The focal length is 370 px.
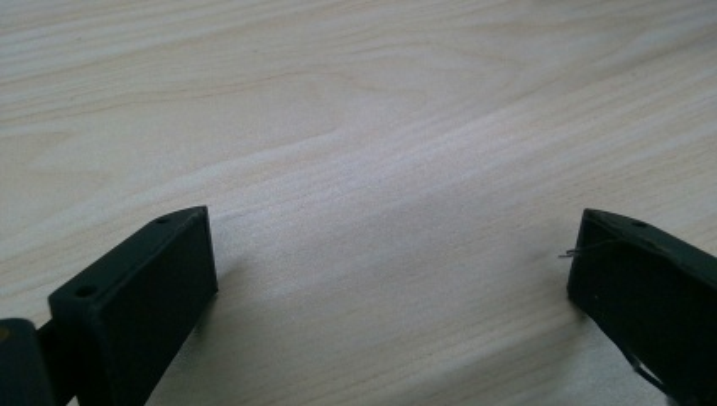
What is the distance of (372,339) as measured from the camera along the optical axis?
92 millimetres

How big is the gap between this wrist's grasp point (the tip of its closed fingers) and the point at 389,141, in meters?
0.028

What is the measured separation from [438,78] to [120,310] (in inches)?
4.56

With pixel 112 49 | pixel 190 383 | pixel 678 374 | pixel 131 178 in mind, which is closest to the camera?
pixel 678 374

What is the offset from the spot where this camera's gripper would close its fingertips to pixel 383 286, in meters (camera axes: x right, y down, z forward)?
(-0.003, 0.015, -0.016)

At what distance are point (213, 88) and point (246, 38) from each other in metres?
0.027

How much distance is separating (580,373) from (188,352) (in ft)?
0.315

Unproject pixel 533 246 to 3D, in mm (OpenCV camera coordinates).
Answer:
(49, 12, 102)

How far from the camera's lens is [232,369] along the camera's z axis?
0.291ft

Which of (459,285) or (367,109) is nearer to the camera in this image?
(459,285)

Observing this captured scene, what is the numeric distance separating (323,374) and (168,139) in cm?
8.8

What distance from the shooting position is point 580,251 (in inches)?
3.11

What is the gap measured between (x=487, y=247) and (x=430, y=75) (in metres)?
0.066

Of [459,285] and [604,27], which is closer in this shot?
[459,285]

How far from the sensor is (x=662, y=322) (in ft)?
0.206

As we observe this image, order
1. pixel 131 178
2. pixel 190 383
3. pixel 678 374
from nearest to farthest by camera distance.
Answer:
1. pixel 678 374
2. pixel 190 383
3. pixel 131 178

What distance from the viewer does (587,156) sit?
0.378 ft

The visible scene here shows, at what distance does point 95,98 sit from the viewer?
127 millimetres

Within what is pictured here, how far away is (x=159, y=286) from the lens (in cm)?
6.5

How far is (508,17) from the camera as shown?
0.145 m

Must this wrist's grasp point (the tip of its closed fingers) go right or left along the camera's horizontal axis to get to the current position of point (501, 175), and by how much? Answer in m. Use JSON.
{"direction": "right", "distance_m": 0.034}

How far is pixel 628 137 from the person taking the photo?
11.8 cm

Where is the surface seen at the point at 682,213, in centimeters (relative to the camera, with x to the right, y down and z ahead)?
(9.4, 0.3, 10.6)

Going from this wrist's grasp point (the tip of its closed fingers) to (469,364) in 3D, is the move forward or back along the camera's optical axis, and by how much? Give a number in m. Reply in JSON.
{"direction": "back", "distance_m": 0.025}

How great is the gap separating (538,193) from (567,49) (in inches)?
2.58

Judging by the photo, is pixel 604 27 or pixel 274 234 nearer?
pixel 274 234

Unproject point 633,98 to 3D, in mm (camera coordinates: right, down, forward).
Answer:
(95, -36, 126)
